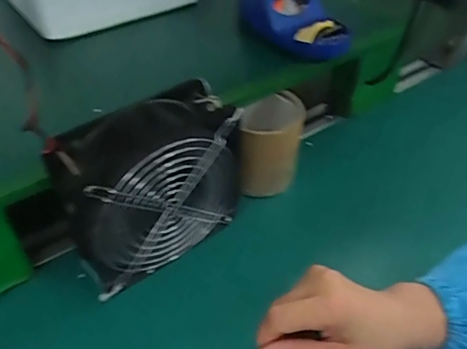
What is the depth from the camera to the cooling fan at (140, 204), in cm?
40.3
